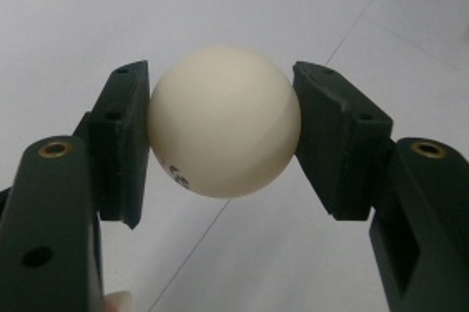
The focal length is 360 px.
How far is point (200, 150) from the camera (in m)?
0.093
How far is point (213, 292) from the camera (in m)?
0.155
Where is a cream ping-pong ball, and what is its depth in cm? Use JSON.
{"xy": [223, 123], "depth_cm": 9.2}
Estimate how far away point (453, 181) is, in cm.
6.8
